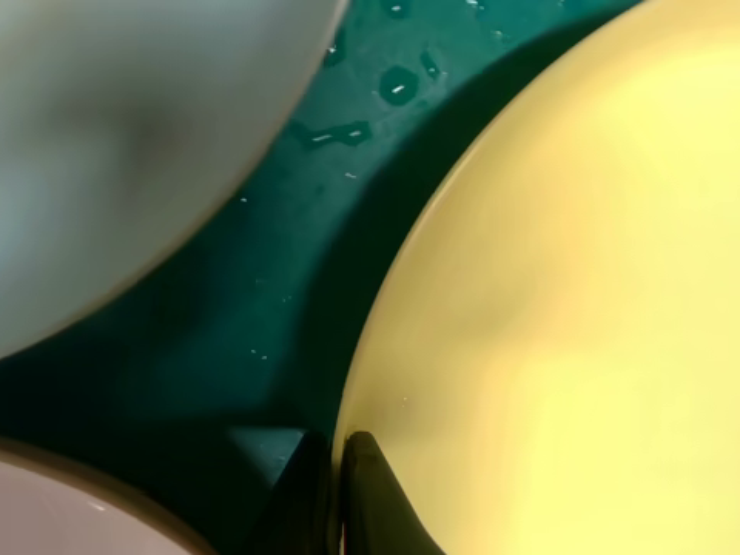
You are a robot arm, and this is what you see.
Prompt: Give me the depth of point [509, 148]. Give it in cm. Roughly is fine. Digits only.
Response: 10

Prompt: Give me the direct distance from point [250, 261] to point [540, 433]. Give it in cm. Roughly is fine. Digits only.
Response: 8

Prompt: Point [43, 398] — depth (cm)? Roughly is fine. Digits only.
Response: 9

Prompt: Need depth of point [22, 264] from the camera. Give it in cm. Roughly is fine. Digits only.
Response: 8

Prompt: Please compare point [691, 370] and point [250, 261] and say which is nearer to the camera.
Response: point [250, 261]

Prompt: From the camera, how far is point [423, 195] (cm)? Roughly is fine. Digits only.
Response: 10

